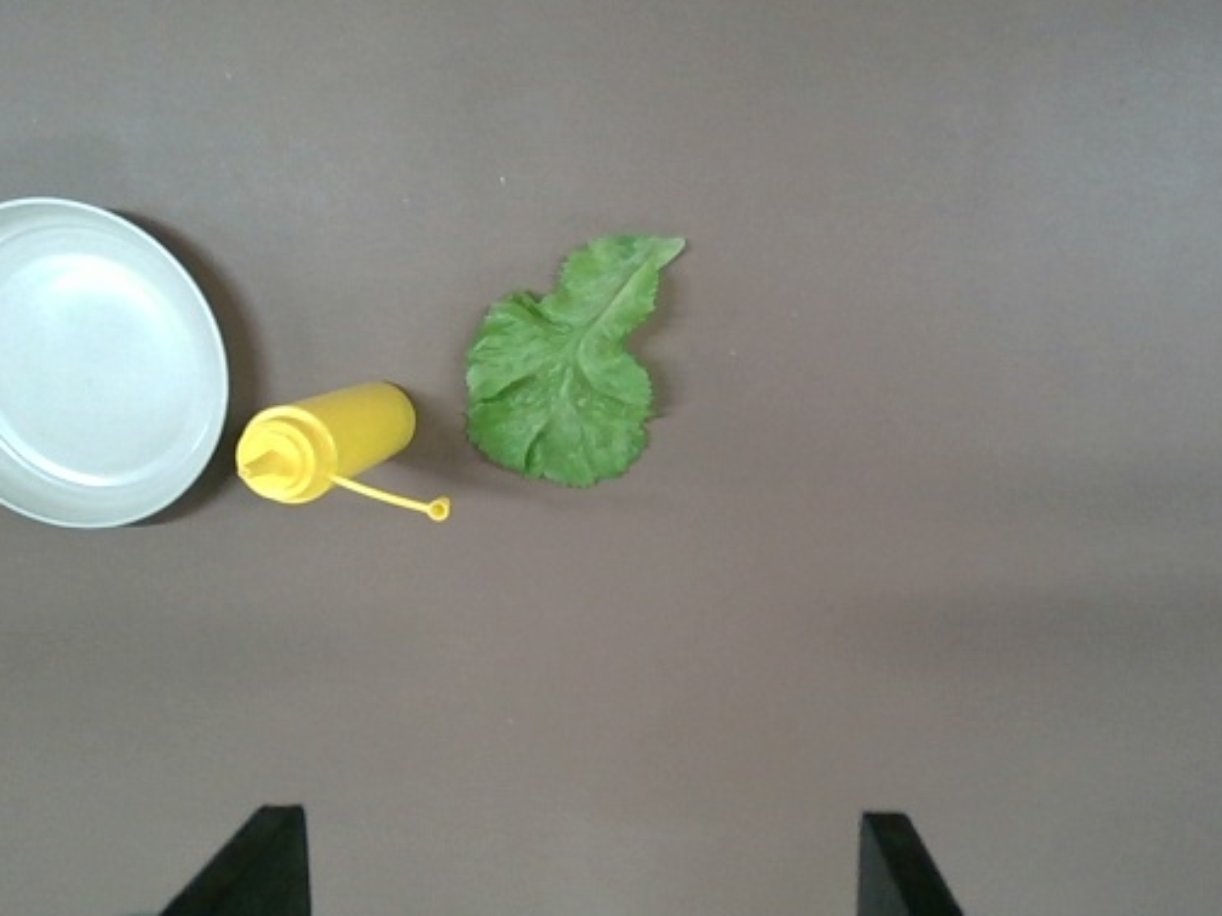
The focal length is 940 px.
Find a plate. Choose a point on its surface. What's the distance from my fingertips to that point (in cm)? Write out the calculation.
Where the fingertips would meet: pixel (592, 834), depth ~ 16.4 cm
Plate: pixel (61, 343), depth ~ 57.6 cm
Ahead = object depth - fingertip depth = 57.6 - 16.4 = 41.2 cm
Right of the fingertips ~ -35.5 cm
Down from the fingertips ~ -15.1 cm
Distance = sqrt(ahead**2 + right**2 + down**2) = sqrt(41.2**2 + (-35.5)**2 + (-15.1)**2) = 56.4 cm
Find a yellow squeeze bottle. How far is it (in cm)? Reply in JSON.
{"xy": [304, 450], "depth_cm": 44.0}
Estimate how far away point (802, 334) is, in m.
0.565
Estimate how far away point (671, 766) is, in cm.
63.0
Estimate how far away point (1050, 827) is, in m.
0.628
